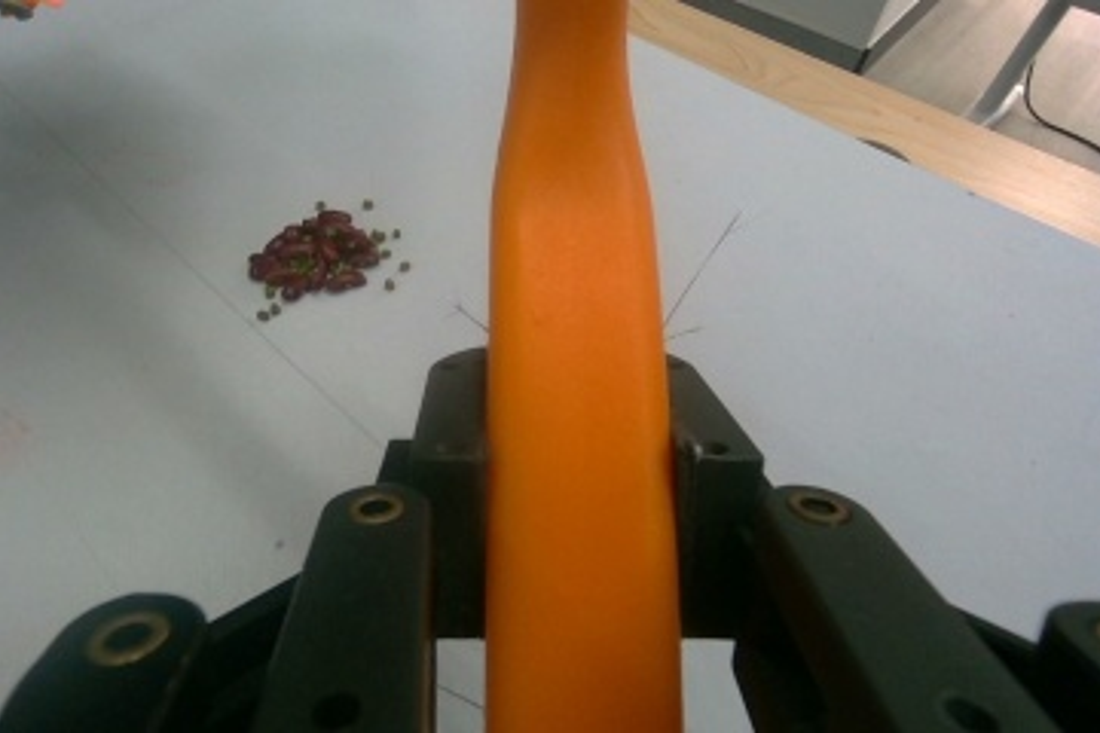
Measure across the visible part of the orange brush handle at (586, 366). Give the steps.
Actual size ≈ 2.3 cm
Edge pixels: (490, 366), (664, 366)
Size in pixels = 664 - 490 = 174 px
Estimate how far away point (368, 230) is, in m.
0.303
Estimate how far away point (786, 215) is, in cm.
31.4
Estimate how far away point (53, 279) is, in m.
0.283
